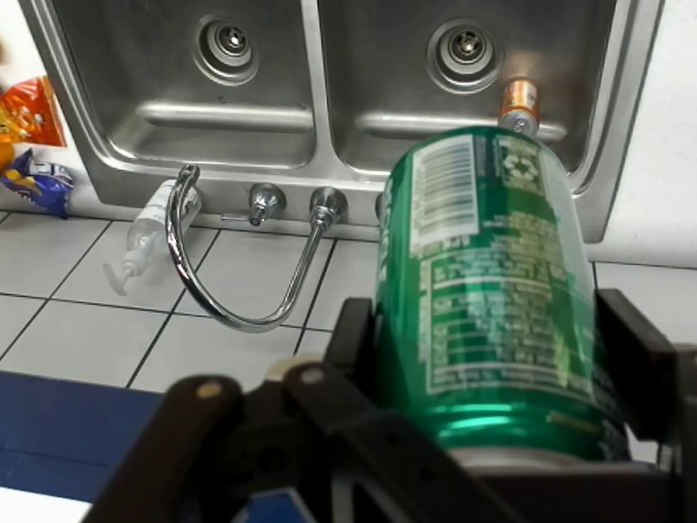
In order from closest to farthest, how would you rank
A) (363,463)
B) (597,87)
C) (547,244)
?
(363,463), (547,244), (597,87)

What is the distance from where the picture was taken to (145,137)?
1.05m

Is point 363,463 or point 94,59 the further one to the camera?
point 94,59

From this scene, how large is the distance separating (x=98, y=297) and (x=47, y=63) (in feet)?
1.15

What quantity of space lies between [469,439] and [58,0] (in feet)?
3.19

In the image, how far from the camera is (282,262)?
987 millimetres

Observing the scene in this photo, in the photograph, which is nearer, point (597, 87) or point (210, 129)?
point (597, 87)

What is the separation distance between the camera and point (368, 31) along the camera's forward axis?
91.3cm

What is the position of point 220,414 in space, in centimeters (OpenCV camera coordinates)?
(-2.2, 2.6, 10.9)

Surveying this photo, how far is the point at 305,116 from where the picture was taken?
3.333 feet

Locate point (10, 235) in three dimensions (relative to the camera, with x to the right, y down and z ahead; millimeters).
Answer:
(-569, -44, 1082)

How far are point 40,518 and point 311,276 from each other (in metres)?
0.63

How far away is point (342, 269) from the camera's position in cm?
96.7

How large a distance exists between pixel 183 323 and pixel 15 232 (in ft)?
1.33

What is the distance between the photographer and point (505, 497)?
90 millimetres

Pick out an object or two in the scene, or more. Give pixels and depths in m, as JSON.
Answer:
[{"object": "green can", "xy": [492, 292], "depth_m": 0.135}]

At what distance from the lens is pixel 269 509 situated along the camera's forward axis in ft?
1.03

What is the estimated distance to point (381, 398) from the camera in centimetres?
13.5
